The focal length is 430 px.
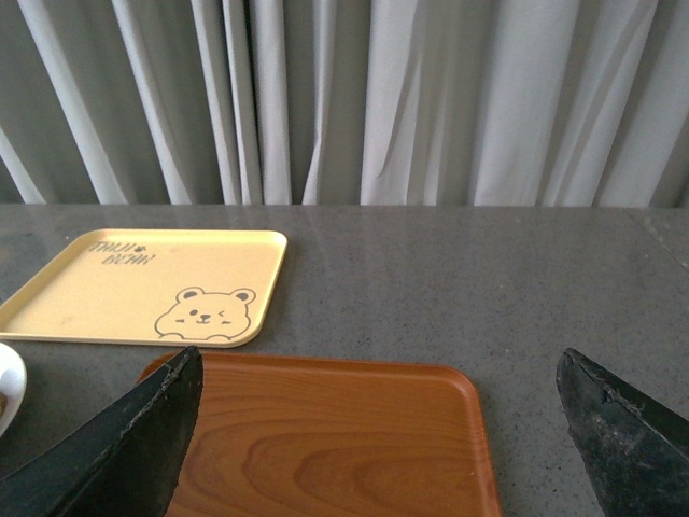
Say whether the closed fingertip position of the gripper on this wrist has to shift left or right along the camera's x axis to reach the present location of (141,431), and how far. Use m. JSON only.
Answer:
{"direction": "left", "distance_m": 0.043}

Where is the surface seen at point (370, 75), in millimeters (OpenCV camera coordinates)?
(36, -259, 590)

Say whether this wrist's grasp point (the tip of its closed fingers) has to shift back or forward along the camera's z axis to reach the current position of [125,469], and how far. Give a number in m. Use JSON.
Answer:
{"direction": "back", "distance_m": 0.031}

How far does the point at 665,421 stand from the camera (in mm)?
73

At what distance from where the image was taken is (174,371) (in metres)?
0.086

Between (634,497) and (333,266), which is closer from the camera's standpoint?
(634,497)

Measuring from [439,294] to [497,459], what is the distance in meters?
0.211

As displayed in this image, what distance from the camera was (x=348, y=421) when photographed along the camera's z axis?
0.361m

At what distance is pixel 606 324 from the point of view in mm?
461

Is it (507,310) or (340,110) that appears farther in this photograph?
(340,110)

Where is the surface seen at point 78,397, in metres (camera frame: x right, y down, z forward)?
(-0.246, 0.124, 0.392)

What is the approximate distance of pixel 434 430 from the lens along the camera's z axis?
0.352 m

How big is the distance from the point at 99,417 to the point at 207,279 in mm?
487

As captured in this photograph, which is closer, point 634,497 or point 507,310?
point 634,497

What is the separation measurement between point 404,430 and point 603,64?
1.729 feet

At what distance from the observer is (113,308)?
0.499 meters

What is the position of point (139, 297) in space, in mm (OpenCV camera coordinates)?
(-248, 42, 515)

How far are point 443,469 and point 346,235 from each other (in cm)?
37.2

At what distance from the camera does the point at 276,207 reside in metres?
0.711

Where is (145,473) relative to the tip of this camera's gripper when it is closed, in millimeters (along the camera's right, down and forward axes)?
(-43, 15, -25)

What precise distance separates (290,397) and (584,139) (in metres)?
0.545

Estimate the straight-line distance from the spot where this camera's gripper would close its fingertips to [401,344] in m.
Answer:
0.348

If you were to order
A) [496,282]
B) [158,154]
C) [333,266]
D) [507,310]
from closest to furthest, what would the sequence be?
[507,310] < [496,282] < [333,266] < [158,154]

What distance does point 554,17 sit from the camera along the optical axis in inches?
20.26

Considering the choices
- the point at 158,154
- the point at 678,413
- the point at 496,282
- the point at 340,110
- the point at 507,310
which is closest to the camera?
the point at 678,413

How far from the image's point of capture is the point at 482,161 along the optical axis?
0.657 meters

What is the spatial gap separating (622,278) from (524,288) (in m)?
0.131
